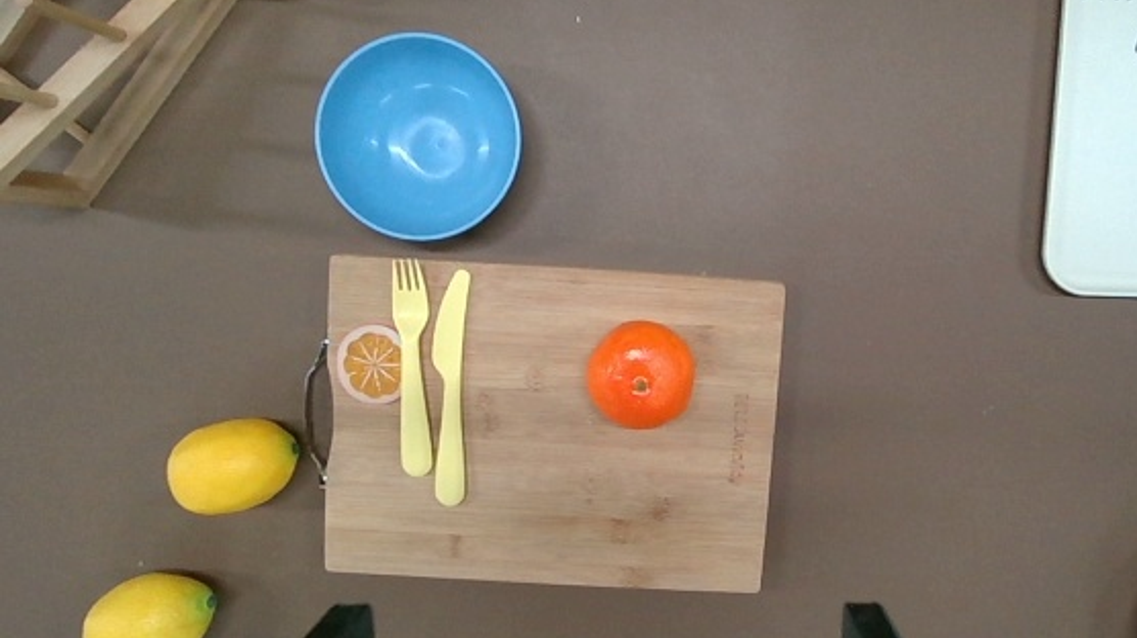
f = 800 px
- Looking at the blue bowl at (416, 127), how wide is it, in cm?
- 13.4cm
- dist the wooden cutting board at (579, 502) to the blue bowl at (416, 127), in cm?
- 29.6cm
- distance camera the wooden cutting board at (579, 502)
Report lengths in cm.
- 59.1cm
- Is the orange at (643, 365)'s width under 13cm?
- yes
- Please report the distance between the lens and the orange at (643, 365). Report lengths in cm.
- 52.5cm
